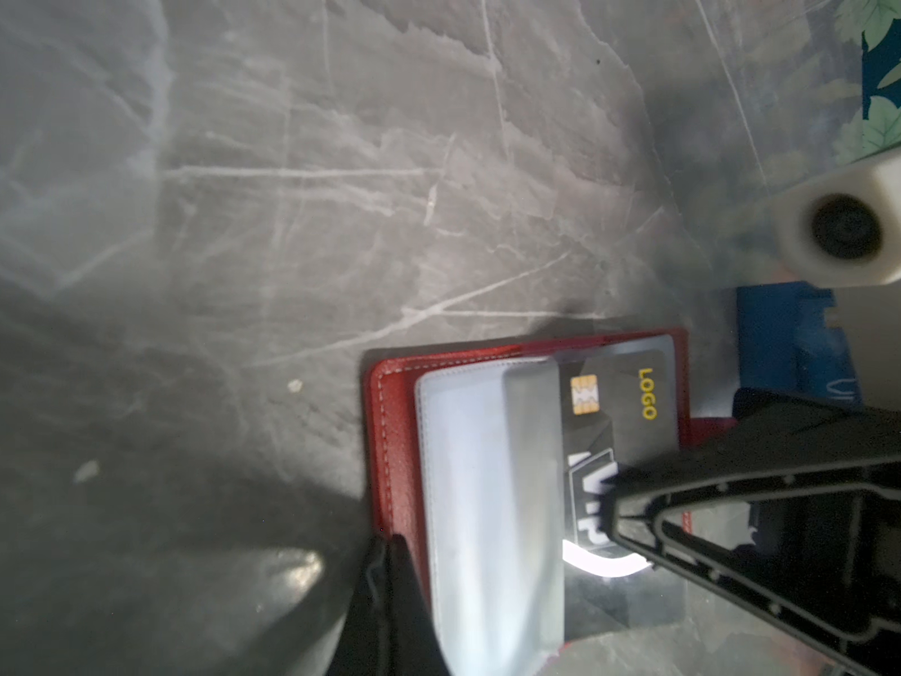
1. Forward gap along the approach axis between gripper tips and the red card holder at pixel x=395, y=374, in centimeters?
The axial distance from the jaws to the red card holder at pixel x=395, y=374 is 2.1cm.
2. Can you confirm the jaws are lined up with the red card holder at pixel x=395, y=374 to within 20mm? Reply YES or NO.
NO.
